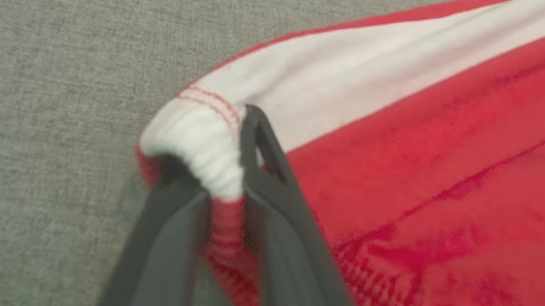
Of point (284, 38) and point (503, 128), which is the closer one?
point (284, 38)

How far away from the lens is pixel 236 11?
150 mm

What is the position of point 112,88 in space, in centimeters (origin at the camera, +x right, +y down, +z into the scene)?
(-4.5, -1.8, 11.9)

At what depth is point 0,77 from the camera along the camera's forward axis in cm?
10.8

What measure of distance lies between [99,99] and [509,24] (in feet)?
0.503

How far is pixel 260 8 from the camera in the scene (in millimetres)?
155

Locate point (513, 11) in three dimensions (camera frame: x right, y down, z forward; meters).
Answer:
(0.092, -0.055, 0.177)

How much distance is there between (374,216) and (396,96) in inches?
1.66

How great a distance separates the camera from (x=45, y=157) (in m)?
0.105

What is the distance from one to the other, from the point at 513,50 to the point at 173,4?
12.8 cm

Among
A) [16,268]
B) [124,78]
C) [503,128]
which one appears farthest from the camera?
[503,128]

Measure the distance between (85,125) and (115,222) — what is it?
2.7 centimetres

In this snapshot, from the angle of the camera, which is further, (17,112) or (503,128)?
(503,128)

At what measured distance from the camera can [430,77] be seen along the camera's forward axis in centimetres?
15.5

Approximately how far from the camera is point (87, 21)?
0.413 ft

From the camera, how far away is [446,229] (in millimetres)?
135

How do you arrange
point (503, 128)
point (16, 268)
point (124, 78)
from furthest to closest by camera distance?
point (503, 128), point (124, 78), point (16, 268)

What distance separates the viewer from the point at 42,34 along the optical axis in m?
0.118

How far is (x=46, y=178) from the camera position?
0.103 metres

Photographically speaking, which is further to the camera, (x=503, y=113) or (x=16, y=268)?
(x=503, y=113)

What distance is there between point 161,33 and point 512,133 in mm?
127

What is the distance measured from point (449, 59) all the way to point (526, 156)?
0.142ft

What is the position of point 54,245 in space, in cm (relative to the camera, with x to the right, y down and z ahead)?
(-4.9, 2.1, 9.8)
